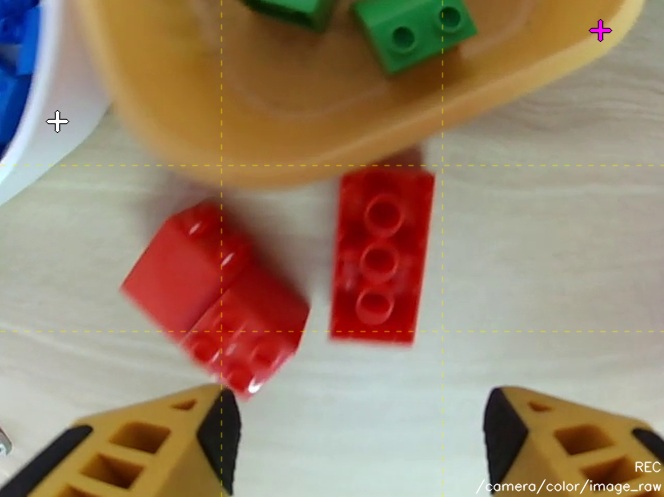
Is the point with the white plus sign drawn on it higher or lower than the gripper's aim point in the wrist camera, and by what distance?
up by 56 millimeters
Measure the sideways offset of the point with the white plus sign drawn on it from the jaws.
left by 97 millimeters
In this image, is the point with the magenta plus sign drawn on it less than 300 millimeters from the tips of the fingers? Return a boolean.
true
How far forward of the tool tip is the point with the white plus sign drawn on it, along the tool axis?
roughly 50 millimeters
